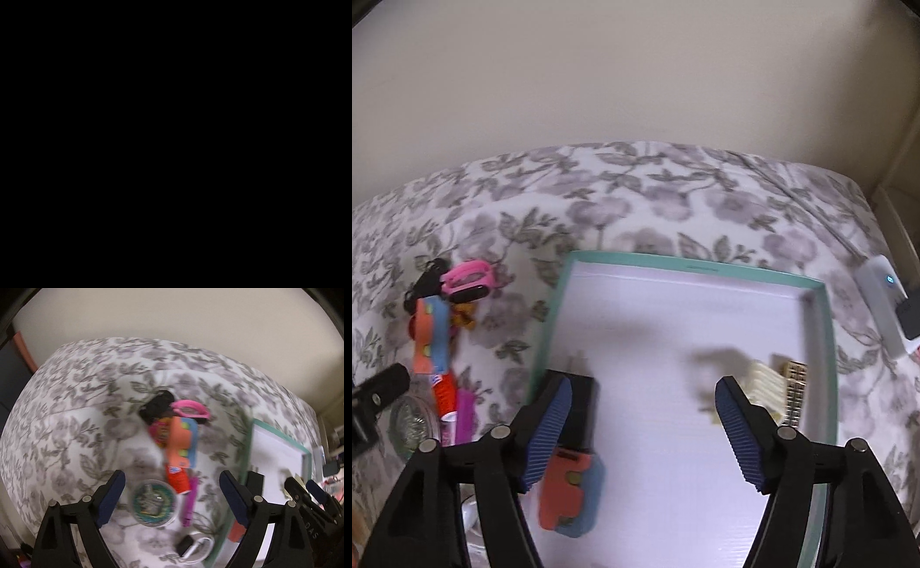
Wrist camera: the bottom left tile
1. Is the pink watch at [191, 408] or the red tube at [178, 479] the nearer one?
The red tube
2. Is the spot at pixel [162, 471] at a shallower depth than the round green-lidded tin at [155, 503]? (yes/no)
No
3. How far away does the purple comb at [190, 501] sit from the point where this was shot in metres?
Approximately 0.174 meters
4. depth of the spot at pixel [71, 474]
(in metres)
Approximately 0.188 meters
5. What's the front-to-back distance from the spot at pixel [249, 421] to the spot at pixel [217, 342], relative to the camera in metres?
Approximately 0.062 meters
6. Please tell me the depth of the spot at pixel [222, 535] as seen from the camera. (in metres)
Approximately 0.154 meters
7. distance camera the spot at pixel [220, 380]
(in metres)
Approximately 0.281 meters
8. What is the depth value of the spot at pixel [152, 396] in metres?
Approximately 0.255 meters
